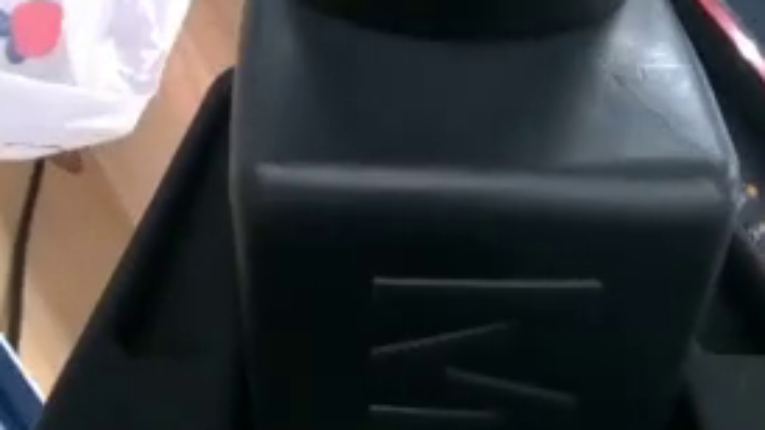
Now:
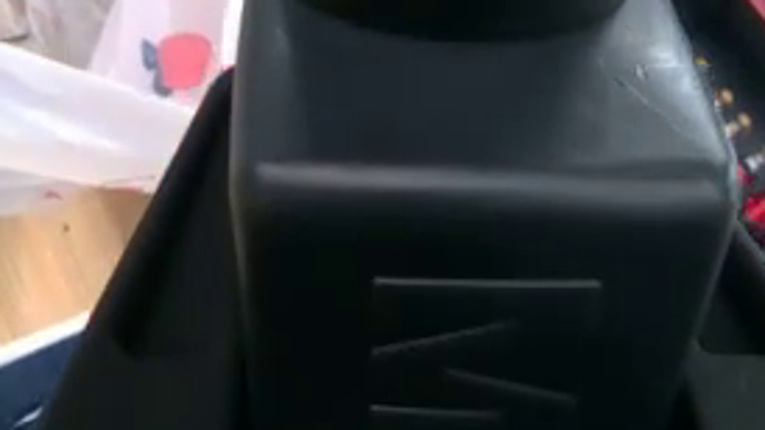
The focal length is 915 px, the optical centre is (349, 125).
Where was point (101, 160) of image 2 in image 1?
out of view
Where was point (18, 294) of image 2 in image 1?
out of view
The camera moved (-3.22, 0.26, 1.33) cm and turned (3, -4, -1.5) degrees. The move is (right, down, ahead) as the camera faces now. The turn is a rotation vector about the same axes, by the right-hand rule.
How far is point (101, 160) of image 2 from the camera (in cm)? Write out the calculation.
Match in image 1: out of view, so can't triangulate
Depth by eye ≈ 24.6 cm
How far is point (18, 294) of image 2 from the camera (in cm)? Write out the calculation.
Match in image 1: out of view, so can't triangulate
Depth by eye ≈ 29.1 cm
